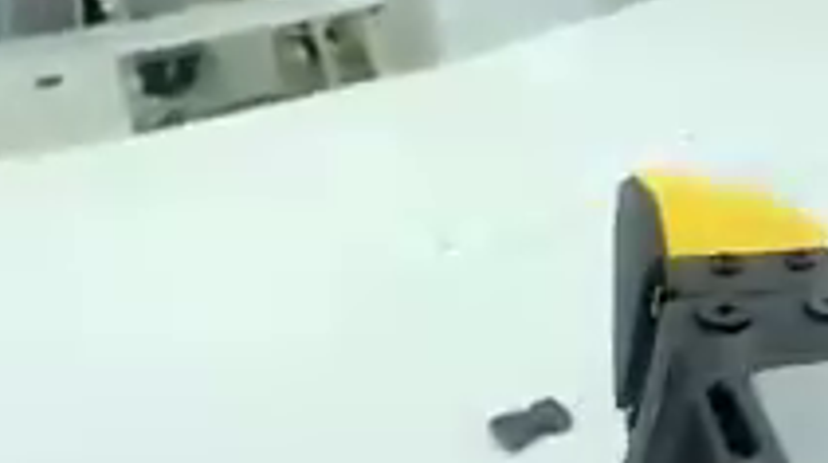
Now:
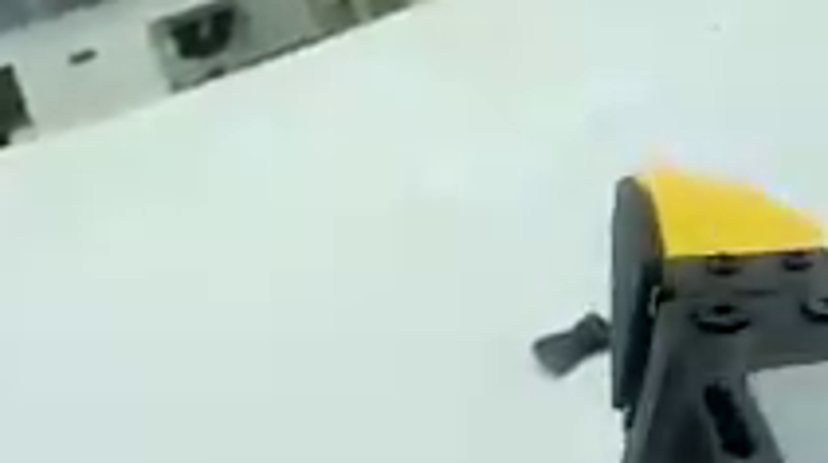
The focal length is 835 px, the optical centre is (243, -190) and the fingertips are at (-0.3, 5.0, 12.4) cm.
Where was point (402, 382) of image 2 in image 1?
[368, 439]
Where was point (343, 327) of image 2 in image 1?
[312, 380]
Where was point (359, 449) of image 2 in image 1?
out of view
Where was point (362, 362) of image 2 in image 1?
[330, 416]
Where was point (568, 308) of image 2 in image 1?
[522, 392]
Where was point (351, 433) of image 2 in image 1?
out of view
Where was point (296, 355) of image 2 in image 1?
[264, 401]
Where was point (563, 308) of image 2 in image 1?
[528, 385]
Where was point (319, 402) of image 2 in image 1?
[286, 448]
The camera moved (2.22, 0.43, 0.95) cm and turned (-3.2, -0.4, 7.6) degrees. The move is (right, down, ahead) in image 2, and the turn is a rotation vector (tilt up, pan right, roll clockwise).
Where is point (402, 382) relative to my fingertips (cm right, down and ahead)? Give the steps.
Match in image 1: (368, 439)
Lens distortion: too large to triangulate
Depth ≈ 25.7 cm
Right of the camera ≈ 6.0 cm
Down from the camera ≈ 21.6 cm
Offset = (right, down, depth) − fingertips = (6.0, 21.6, 25.7) − (-0.3, 5.0, 12.4) = (6.3, 16.6, 13.3) cm
Would the fingertips close on that exact spot? no
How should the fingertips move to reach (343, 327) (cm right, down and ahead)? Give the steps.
Match in image 1: (312, 380)
Lens distortion: too large to triangulate
Depth ≈ 31.4 cm
Right of the camera ≈ 4.4 cm
Down from the camera ≈ 22.7 cm
Offset = (right, down, depth) − fingertips = (4.4, 22.7, 31.4) − (-0.3, 5.0, 12.4) = (4.7, 17.7, 19.0) cm
Would the fingertips close on that exact spot? no
